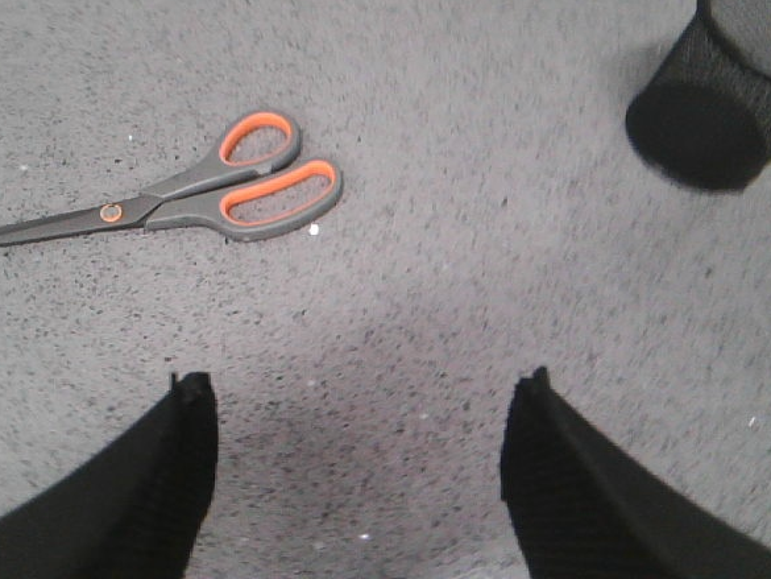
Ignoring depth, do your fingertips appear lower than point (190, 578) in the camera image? No
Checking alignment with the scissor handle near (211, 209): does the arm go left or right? Left
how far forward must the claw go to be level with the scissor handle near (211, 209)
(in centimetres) 22.5 cm
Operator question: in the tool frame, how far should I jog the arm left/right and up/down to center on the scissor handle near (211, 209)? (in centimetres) 7.7 cm to the left, then 3.3 cm down
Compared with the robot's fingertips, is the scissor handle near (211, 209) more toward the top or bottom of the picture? Top
